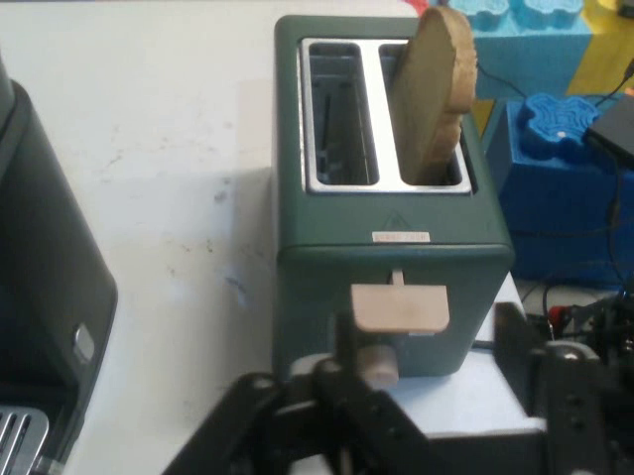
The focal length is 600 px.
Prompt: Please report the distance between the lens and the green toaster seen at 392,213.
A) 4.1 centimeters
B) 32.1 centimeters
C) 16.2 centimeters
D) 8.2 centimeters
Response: B

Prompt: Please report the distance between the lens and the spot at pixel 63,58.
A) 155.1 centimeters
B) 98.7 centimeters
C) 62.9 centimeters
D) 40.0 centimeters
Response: C

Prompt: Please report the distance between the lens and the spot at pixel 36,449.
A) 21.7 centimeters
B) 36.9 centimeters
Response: B

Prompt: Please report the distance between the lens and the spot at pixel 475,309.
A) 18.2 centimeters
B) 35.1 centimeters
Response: B

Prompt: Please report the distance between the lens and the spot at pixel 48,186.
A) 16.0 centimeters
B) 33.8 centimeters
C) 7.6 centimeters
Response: B

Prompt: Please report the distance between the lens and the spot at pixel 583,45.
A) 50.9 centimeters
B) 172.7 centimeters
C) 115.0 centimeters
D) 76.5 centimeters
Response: C

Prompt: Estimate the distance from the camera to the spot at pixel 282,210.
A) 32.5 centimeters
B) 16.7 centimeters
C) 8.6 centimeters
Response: A

